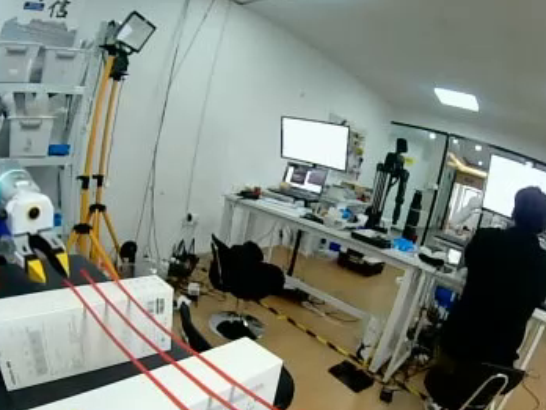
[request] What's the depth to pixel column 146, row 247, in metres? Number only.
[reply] 2.796
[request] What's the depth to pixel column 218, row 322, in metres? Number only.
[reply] 2.084
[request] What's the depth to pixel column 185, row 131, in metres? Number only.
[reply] 2.875
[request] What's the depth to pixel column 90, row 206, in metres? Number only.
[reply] 1.966
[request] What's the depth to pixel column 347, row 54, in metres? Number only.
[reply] 3.873
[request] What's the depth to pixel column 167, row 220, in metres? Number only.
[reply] 2.916
